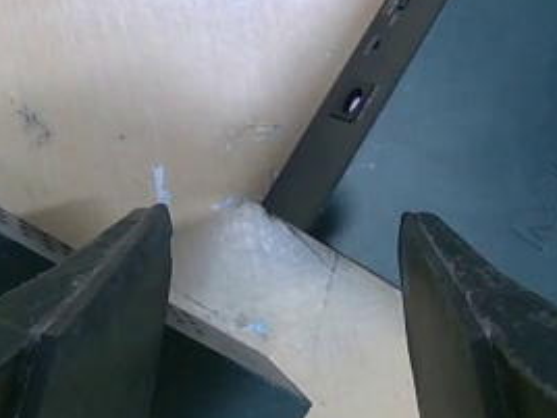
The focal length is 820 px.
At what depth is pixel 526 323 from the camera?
91 millimetres

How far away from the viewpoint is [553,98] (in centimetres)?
17.5

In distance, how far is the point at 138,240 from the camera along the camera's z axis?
0.420 feet

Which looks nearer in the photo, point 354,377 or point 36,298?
point 36,298

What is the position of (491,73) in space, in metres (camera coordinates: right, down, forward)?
(0.045, -0.028, 0.167)

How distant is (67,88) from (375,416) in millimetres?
109

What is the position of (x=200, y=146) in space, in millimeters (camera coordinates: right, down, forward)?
(-16, -13, 173)

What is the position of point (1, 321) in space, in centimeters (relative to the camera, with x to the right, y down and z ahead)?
(-3.2, 1.3, 9.6)

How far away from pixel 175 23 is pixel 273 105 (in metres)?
0.028

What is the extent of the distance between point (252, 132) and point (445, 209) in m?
0.044

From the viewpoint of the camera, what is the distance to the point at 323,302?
19.2 cm

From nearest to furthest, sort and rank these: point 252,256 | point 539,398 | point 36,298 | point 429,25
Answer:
point 539,398
point 36,298
point 429,25
point 252,256

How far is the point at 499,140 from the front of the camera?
17.2 cm

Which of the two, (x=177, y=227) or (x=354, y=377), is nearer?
(x=177, y=227)

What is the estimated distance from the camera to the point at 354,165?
15.9 cm

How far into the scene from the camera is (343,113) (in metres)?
0.170

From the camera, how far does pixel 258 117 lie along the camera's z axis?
0.176 meters

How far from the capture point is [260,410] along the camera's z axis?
0.164 metres

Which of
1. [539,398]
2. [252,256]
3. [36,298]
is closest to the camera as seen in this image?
[539,398]

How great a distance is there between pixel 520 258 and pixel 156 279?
0.085m

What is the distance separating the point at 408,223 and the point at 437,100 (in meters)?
0.038

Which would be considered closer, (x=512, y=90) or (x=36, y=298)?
(x=36, y=298)

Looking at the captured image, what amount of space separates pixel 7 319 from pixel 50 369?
0.013m
